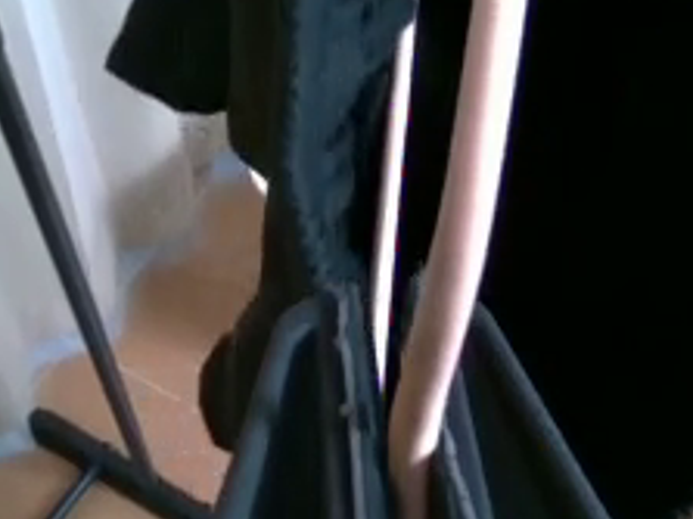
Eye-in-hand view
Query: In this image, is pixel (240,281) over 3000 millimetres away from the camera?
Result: No.
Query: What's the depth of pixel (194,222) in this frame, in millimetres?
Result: Roughly 1498 millimetres.
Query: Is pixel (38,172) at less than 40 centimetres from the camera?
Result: No.
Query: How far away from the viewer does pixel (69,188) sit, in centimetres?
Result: Roughly 117.7 centimetres.
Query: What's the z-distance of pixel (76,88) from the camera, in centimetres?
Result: Roughly 110.3 centimetres.
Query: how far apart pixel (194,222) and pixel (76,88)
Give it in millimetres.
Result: Roughly 422 millimetres.
